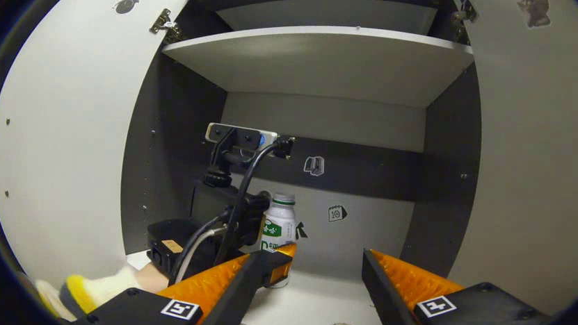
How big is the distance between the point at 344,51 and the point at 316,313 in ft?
1.486

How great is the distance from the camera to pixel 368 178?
0.435 m

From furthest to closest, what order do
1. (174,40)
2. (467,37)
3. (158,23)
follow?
(174,40) → (158,23) → (467,37)

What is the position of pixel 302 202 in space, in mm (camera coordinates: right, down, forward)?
(28, 99, 476)

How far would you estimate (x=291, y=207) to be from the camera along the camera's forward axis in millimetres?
361

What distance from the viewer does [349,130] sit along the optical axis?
44.8 cm

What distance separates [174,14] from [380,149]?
0.517 m

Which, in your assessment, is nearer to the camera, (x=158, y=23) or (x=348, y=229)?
(x=158, y=23)

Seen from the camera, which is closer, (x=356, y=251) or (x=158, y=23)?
(x=158, y=23)

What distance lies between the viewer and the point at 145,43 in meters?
0.258

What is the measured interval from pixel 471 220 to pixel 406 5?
39.8 cm

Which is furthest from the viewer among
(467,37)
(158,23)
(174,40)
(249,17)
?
(249,17)

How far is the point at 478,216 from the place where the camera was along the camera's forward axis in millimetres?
137

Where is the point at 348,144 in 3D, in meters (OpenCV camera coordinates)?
(0.124, -0.042, 0.448)

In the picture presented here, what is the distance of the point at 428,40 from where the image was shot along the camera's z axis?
0.183 meters

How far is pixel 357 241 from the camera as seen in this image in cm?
43.9

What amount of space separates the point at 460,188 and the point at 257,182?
16.12 inches

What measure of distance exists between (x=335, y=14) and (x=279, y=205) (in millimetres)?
435

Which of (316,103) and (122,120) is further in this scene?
(316,103)

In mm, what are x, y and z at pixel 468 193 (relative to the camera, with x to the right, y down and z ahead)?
(194, 41, 181)

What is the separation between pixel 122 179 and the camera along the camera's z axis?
297 mm

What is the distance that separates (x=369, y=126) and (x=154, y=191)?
1.523 ft

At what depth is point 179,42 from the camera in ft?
0.974
